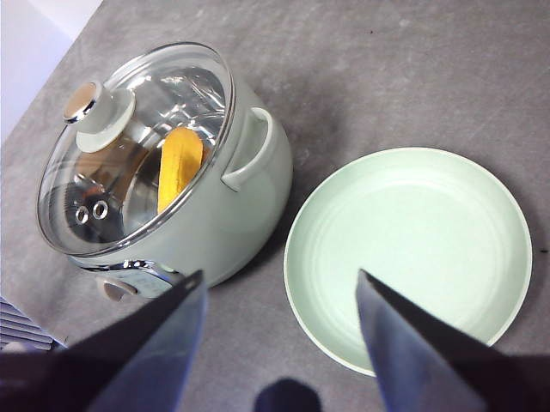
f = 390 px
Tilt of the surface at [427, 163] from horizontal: 44°
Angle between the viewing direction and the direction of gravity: 40°
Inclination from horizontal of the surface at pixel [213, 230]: 86°
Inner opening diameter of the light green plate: 0.188 m
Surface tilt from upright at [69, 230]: 27°
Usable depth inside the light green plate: 0.021 m
